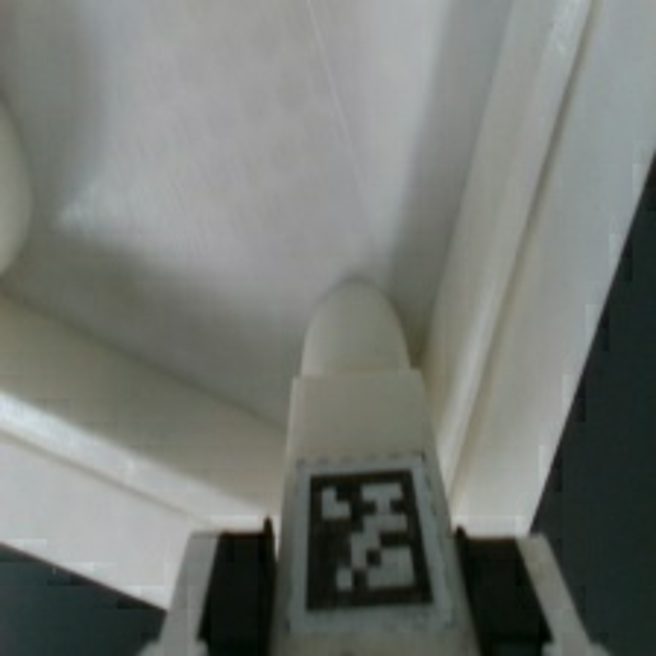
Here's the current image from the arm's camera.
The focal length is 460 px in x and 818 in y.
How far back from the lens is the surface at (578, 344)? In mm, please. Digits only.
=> 114
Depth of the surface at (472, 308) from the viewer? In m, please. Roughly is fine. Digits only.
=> 0.11
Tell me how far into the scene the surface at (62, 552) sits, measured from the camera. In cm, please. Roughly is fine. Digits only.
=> 13
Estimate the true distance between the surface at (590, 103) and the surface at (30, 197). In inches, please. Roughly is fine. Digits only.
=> 6
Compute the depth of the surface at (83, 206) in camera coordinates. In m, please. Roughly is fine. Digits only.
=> 0.13
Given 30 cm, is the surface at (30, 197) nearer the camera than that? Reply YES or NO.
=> YES.
